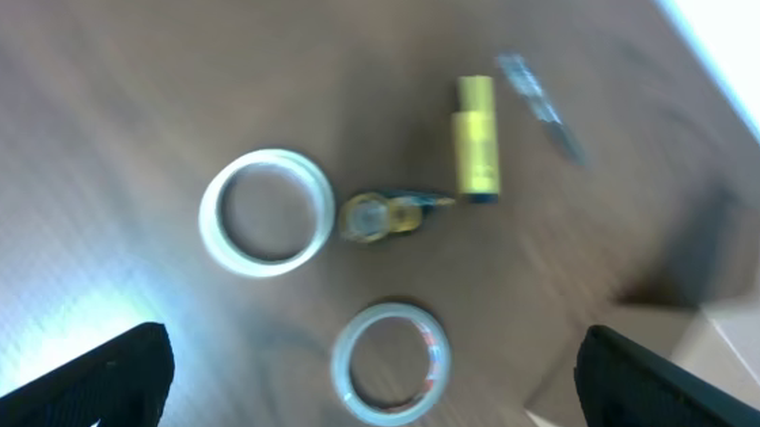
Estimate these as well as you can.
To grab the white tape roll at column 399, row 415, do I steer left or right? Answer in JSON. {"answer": "right"}
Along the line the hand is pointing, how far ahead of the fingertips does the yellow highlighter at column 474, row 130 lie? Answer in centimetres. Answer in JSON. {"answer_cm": 31.0}
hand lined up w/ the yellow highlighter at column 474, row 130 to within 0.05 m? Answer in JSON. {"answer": false}
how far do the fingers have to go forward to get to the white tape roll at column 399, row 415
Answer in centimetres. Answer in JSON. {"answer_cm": 16.4}
